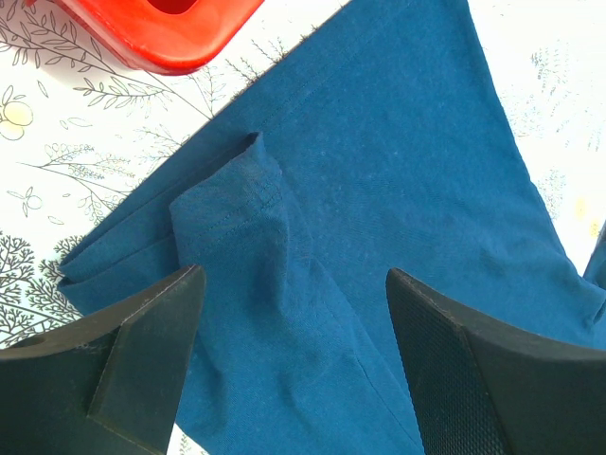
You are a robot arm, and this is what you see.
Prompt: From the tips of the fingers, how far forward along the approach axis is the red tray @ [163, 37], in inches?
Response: 1.1 inches

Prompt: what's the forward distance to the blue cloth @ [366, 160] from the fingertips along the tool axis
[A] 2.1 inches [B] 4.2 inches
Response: [B]

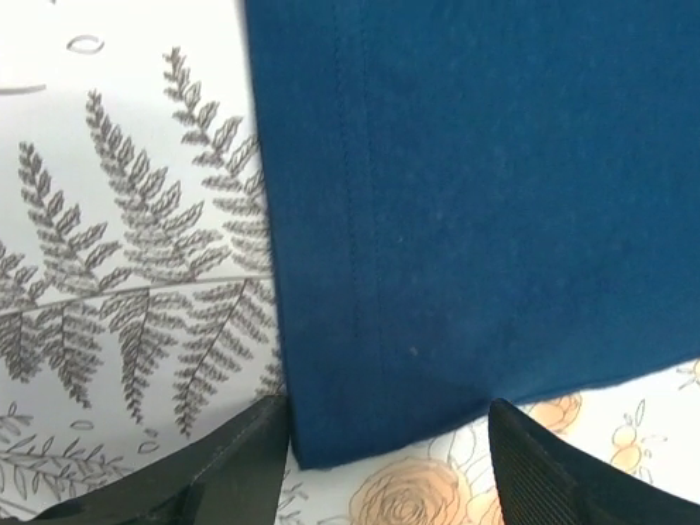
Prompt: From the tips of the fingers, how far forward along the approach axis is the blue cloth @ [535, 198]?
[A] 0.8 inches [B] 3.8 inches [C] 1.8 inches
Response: [C]

